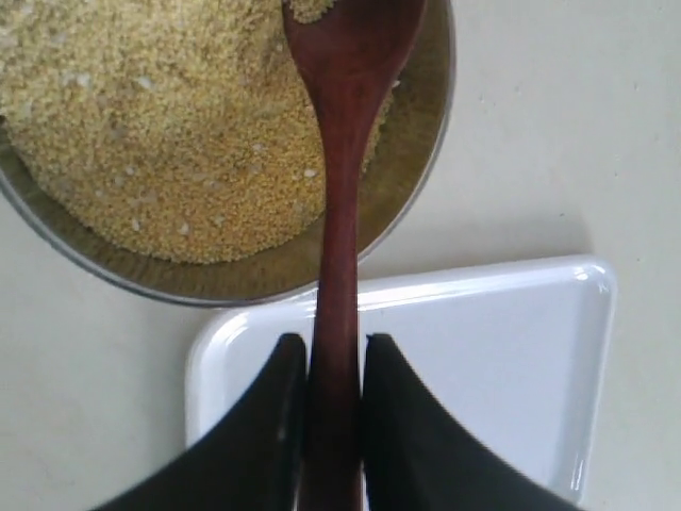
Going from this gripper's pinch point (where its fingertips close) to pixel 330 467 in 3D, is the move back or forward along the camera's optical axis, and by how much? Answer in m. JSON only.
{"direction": "back", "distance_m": 0.027}

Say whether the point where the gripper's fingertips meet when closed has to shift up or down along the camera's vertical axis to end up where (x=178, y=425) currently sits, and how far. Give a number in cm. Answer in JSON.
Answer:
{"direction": "down", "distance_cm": 5.0}

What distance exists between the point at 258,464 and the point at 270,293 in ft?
0.34

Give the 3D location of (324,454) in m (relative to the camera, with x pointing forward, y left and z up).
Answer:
(0.095, 0.003, -0.039)

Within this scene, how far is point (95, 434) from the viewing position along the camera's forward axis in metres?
0.21

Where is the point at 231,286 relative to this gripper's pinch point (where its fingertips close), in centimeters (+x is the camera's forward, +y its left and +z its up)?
(5.0, 3.4, 1.5)

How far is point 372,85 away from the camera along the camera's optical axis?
0.434 ft

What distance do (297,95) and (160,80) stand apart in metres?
0.04

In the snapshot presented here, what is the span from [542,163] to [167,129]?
0.684 feet

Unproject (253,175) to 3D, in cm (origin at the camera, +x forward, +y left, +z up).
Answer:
(18.4, 3.0, 2.1)

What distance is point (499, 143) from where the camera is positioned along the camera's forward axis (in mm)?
272

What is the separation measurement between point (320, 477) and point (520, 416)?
26.9 centimetres

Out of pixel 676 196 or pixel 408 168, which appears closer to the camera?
pixel 408 168

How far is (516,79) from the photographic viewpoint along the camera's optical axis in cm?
26.8

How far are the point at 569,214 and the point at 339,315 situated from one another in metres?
0.24

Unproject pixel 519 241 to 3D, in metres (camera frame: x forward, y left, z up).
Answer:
(0.294, -0.101, -0.004)

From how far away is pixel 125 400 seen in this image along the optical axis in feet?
0.70

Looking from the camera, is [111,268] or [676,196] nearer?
[111,268]

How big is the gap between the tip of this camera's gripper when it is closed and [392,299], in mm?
144

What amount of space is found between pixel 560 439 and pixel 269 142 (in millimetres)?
289

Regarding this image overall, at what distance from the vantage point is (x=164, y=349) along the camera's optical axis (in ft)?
0.71

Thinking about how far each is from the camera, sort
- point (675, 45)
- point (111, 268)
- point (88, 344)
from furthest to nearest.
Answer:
point (675, 45) > point (88, 344) > point (111, 268)

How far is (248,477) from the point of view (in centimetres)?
6.5

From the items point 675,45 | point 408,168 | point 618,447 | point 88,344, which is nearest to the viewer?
point 408,168

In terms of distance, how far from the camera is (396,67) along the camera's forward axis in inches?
5.28

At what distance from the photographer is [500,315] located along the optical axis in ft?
0.98

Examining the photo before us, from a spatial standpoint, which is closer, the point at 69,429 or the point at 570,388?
the point at 69,429
